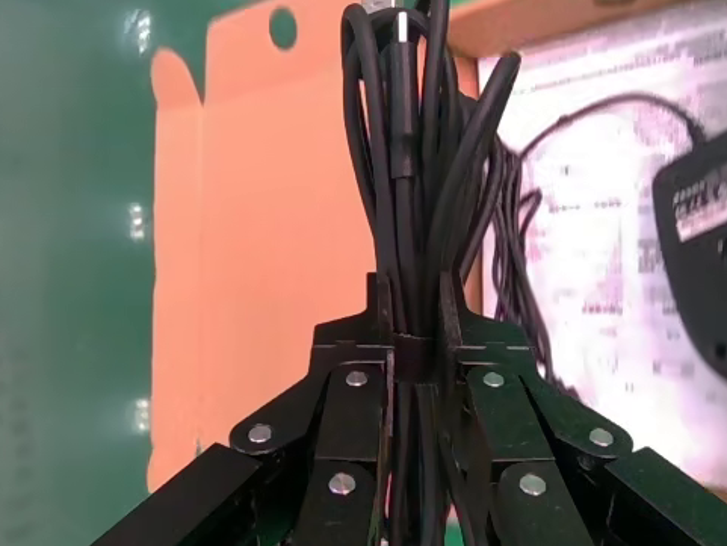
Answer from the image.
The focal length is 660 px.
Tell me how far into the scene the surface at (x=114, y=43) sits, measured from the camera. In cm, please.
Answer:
~62.8 cm
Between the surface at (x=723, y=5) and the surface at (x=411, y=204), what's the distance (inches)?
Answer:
~7.8 in
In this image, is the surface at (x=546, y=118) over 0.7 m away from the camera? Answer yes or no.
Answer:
no
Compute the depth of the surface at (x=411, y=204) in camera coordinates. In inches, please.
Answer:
~6.0 in
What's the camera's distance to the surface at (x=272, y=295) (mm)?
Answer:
~451 mm
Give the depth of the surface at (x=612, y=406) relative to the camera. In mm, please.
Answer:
~295 mm
